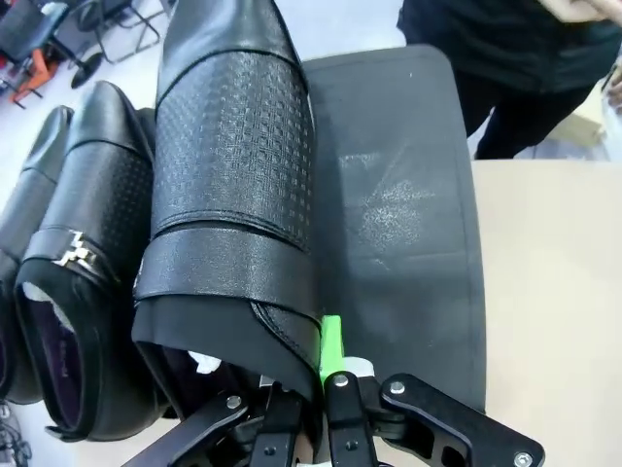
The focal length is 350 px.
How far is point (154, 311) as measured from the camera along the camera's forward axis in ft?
0.326

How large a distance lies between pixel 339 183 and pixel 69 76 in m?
3.165

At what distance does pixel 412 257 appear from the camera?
0.211m

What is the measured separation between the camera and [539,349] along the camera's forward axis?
242mm

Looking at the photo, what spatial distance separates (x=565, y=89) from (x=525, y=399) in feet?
1.395

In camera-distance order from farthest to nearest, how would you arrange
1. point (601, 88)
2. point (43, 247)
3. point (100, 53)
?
1. point (100, 53)
2. point (601, 88)
3. point (43, 247)

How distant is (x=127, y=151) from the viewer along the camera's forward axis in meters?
0.227

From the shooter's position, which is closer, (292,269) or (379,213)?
(292,269)

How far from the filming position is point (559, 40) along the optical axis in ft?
0.971

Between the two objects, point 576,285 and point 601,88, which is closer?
point 576,285

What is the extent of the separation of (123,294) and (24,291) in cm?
7.9

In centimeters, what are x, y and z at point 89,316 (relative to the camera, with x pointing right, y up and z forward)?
(-13.1, -4.5, 17.4)

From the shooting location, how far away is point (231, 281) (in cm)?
10.1

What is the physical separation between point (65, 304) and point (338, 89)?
0.221 m

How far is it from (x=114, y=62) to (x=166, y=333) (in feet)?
8.993

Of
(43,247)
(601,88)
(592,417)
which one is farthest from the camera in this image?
(601,88)

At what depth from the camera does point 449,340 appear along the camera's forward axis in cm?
20.3

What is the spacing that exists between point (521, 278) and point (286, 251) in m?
0.240

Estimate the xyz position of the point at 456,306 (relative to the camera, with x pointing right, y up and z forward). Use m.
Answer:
(0.088, -0.042, 0.202)

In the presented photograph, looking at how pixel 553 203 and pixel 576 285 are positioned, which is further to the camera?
pixel 553 203

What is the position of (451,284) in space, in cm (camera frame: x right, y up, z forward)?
(8.5, -2.8, 20.4)

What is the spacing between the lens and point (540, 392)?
0.231m

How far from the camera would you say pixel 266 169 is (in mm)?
119
